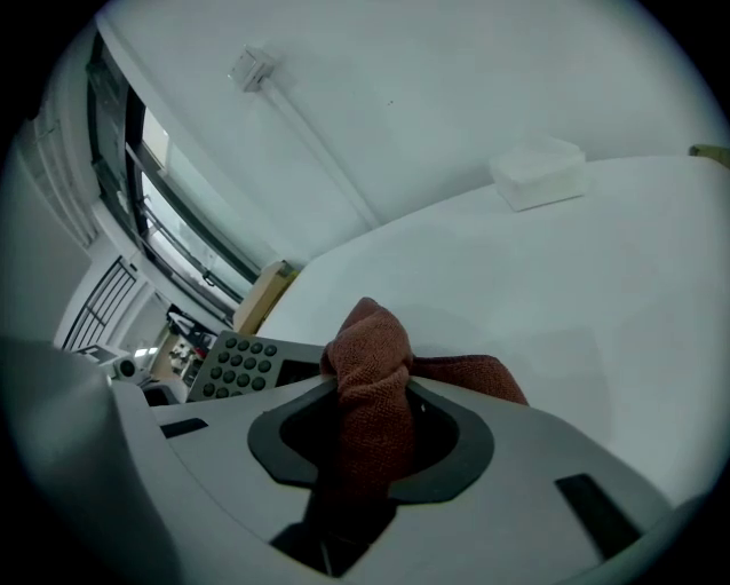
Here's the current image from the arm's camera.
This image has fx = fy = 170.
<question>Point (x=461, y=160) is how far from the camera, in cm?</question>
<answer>About 26.7cm</answer>
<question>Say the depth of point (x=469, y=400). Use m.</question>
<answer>About 0.064m</answer>
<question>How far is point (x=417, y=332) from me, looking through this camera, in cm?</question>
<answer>About 15.4cm</answer>
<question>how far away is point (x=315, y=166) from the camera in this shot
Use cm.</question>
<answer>About 34.9cm</answer>
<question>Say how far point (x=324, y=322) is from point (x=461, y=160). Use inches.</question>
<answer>About 15.9in</answer>
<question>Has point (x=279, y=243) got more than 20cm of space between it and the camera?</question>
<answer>Yep</answer>
